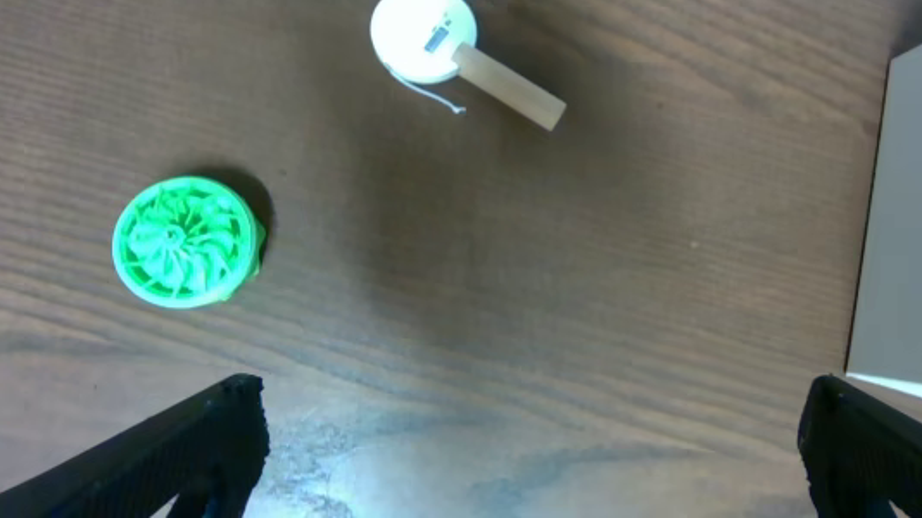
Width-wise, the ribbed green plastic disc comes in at 5cm.
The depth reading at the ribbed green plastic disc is 22cm.
